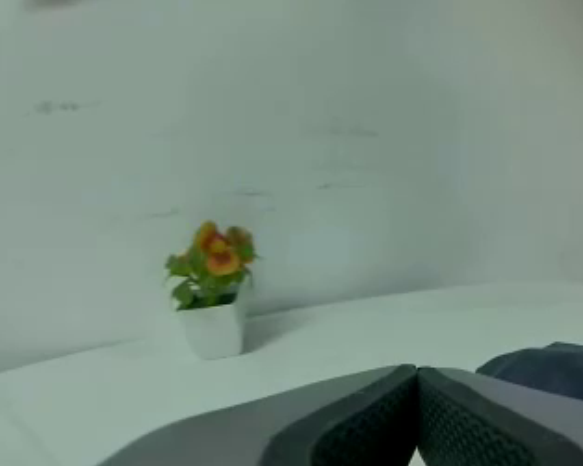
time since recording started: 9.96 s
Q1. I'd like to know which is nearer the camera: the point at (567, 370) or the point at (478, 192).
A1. point at (567, 370)

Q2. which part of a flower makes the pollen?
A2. the anther, on the stamen

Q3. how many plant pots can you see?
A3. just one

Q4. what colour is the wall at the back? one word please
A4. white

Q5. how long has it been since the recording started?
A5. 9.96 seconds

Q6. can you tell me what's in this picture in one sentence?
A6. a small white pot of orange flowers sits on a white surface against a scuffed white wall, with gripper fingers at the bottom and something dark at the right edge.

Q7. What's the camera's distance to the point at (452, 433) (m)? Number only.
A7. 0.066

